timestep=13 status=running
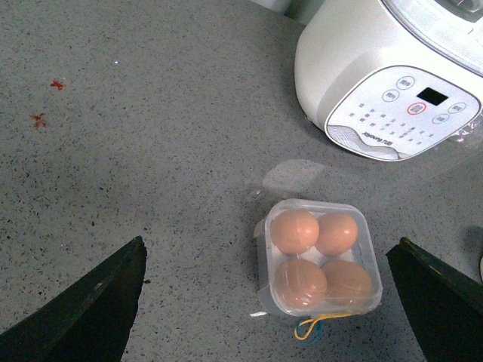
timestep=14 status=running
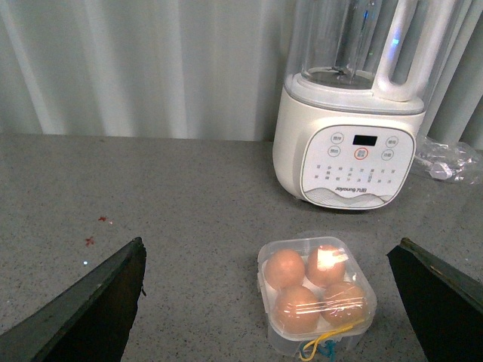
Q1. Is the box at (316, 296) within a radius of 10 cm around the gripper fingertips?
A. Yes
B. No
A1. B. No

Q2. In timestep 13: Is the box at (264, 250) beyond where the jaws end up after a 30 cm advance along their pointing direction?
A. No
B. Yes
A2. A. No

